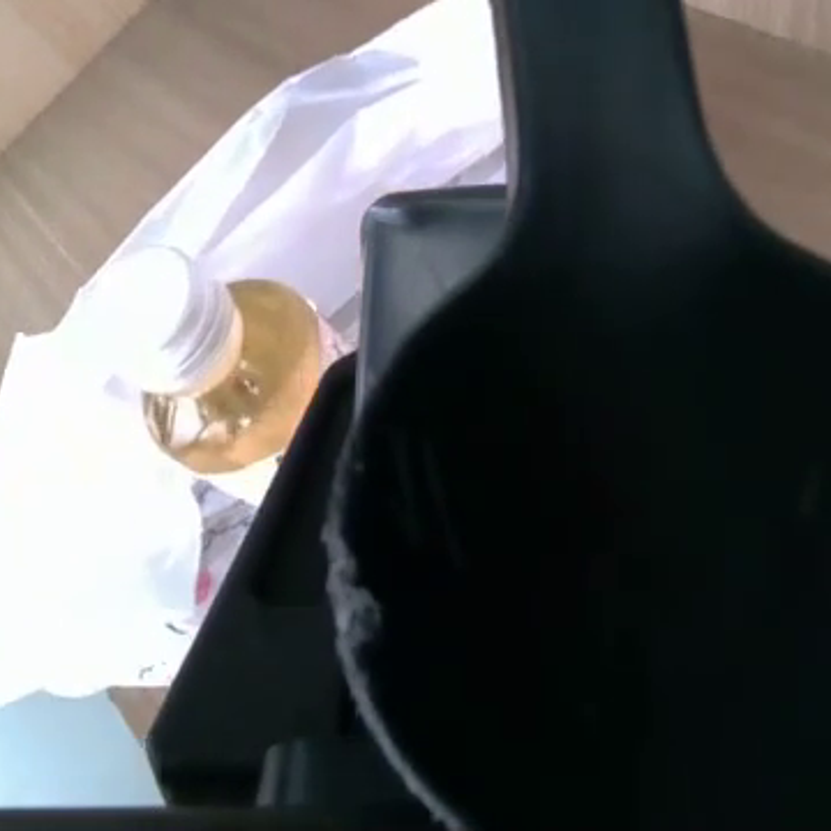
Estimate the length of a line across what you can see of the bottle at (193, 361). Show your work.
True size ≈ 5.7 cm
Endpoints: (153, 436), (237, 282)
Apparent size = √((237 - 153)² + (436 - 282)²) = 175 px
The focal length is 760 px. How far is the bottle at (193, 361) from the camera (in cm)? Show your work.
Depth = focal length × true size / apparent size = 760 × 5.7 / 175 = 24.8 cm
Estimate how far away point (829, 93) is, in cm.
38.5
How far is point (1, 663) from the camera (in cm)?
28.3
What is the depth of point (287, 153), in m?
0.374
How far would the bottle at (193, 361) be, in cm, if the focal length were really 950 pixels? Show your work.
Depth = focal length × true size / apparent size = 950 × 5.7 / 175 = 30.9 cm
